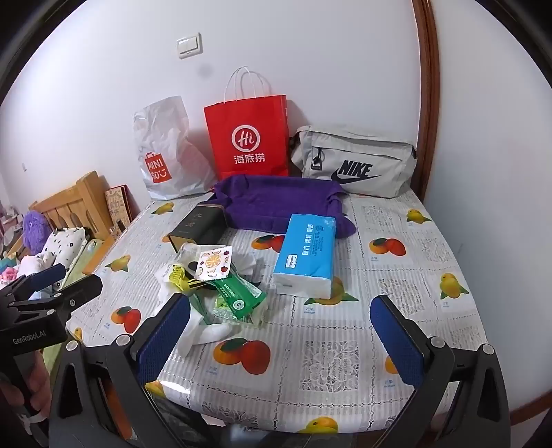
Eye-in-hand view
### Tell which is farther away: the point at column 144, row 259 or the point at column 188, row 335.
point at column 144, row 259

### Tell which is farther away: the point at column 193, row 275 or the point at column 154, row 260.
point at column 154, row 260

### Tell which is farther away: the point at column 378, row 189 or the point at column 417, row 343.
point at column 378, row 189

### Estimate, in the real 3D scene, the distance from the point at column 188, row 335 to the point at column 193, row 275. Give it in millimeters. Leave out the unit.
104

### How far is the point at column 349, row 112 from where the picture was taken (millimeters)? Leave out the unit.
594

### Calculate the distance from the point at column 154, row 260 to the point at column 349, row 112. Give it in millimeters. Leave out the unit.
716

